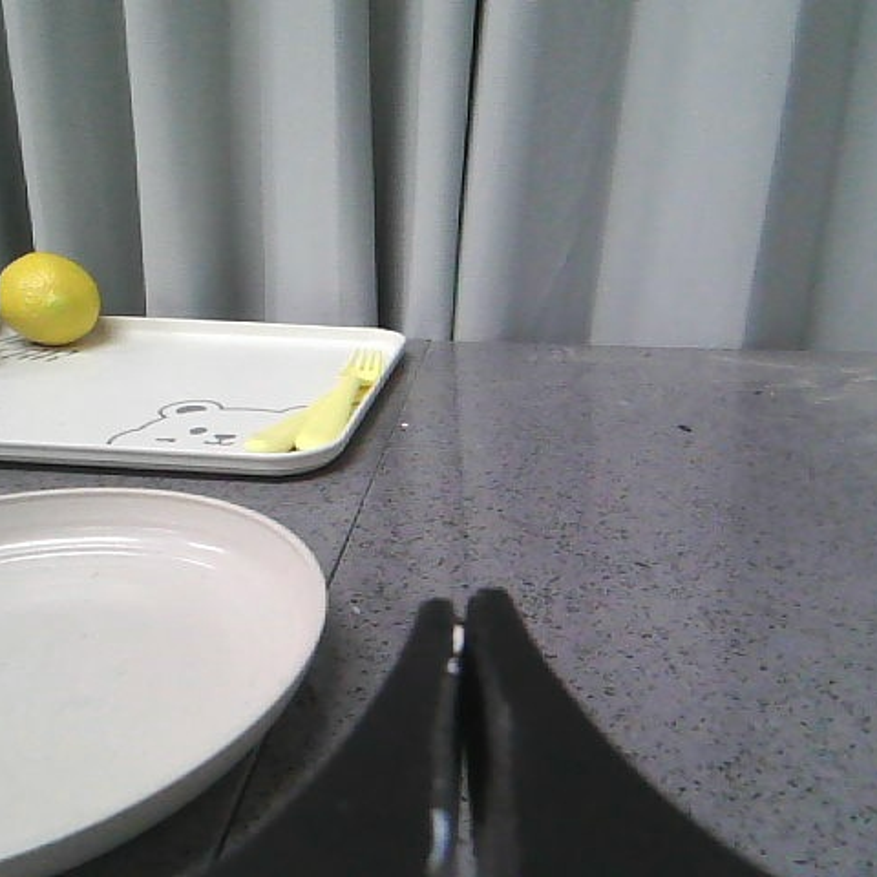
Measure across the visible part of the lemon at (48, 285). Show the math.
True size ≈ 6.5 cm
Edges: (48, 253), (48, 344)
Size in the image = 344 - 253 = 91 px
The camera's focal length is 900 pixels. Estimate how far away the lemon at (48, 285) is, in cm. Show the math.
Depth = focal length · true size / size in the image = 900 · 6.5 / 91 = 64.3 cm
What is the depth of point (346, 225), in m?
0.69
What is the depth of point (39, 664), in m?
0.29
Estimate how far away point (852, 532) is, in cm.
40.2
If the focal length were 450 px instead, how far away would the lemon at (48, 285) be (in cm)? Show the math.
Depth = focal length · true size / size in the image = 450 · 6.5 / 91 = 32.1 cm
